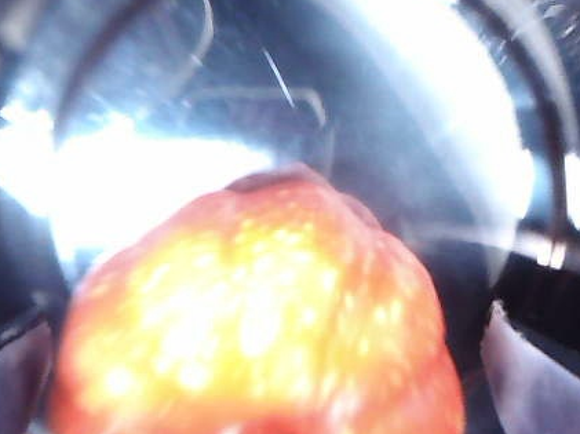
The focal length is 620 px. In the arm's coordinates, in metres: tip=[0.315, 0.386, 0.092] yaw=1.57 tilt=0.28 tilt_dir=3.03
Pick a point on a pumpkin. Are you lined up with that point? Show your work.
Pumpkin: at (258, 347)
Where the gripper would land: (268, 326)
Error right in the image ≈ -0.003 m
Error up in the image ≈ 0.007 m (measured parallel to the ground, though from here the point appears below the landing spot)
Image right, in the arm's axes = (cos(yaw), sin(yaw)) = (cos(1.57), sin(1.57)) = (0.001, 1.000)
Image up, in the arm's axes = (-sin(yaw), cos(yaw)) = (-1.000, 0.001)
Move = error right · image right + error up · image up = -0.003 · (0.001, 1.000) + 0.007 · (-1.000, 0.001) = (-0.007, -0.003) m
Goal = tip + move = (0.315, 0.386) + (-0.007, -0.003) = (0.308, 0.383) m
Length of the move = √((-0.007)² + (-0.003)²) = 0.008 m
Lined up (within 0.02 m)? 0.008 < 0.02, so yes
